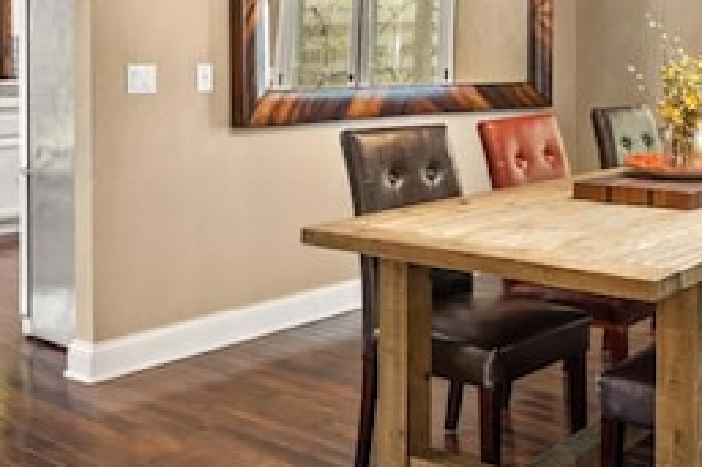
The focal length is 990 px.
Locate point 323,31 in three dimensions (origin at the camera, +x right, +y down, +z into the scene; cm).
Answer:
(-12, -95, 468)

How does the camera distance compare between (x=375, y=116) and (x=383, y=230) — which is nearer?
(x=383, y=230)

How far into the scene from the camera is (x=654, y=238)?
2278mm

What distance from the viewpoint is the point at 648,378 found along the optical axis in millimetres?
2379

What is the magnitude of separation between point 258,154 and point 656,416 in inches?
108

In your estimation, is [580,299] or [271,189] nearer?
[580,299]

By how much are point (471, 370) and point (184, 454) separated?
1.03 m

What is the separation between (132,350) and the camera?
418 centimetres

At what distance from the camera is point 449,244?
230 cm

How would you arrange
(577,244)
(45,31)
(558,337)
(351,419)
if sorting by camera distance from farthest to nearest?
(45,31), (351,419), (558,337), (577,244)

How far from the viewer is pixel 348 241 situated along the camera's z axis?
248 centimetres

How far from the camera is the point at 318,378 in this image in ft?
13.0

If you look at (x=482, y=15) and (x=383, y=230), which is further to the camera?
(x=482, y=15)

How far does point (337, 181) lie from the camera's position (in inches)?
194

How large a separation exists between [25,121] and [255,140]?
989 millimetres

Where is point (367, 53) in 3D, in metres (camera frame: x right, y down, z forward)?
(0.08, -0.89, 4.92)

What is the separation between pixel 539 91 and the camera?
5826mm

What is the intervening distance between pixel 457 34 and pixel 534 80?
0.73 meters

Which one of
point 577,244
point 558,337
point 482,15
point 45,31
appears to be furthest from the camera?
point 482,15

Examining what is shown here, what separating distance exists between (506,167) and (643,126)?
0.98 meters

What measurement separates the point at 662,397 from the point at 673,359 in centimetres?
10

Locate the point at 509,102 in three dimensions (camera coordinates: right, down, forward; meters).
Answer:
(0.91, -0.75, 5.63)

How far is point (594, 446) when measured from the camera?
2749mm
